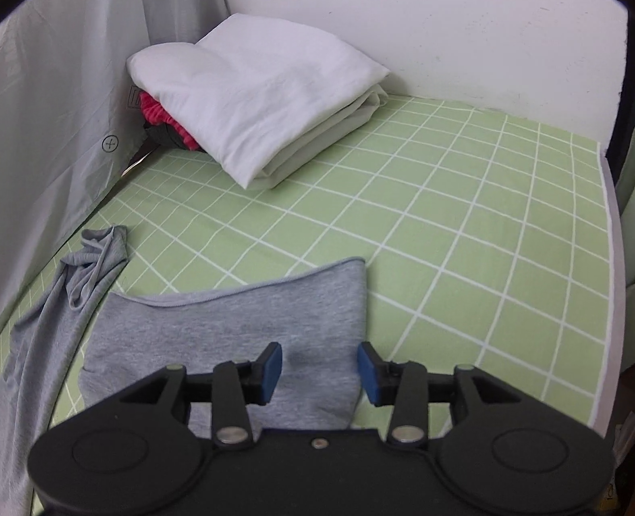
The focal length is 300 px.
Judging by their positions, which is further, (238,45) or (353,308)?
(238,45)

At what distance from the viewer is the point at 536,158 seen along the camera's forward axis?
9.55 inches

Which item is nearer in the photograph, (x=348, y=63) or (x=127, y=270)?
(x=127, y=270)

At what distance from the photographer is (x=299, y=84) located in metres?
0.295

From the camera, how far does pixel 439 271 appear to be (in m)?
0.188

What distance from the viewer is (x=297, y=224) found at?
0.813 feet

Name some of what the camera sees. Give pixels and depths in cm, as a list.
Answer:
- red garment [154,112]: 33.8 cm
- white grid [457,221]: 21.2 cm

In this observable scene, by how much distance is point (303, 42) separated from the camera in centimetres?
33.6

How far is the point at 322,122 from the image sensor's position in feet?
0.937

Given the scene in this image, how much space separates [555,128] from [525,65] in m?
0.092

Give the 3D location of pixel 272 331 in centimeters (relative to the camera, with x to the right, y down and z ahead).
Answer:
(-2.8, 4.6, 18.3)

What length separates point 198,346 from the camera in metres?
0.187

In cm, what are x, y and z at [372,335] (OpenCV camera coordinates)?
(3.2, 4.5, 17.1)

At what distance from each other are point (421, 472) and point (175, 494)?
4.4 cm

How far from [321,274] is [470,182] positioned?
0.519 feet

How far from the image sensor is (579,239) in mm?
171

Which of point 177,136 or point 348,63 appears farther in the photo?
point 177,136

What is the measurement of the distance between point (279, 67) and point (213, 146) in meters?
0.149
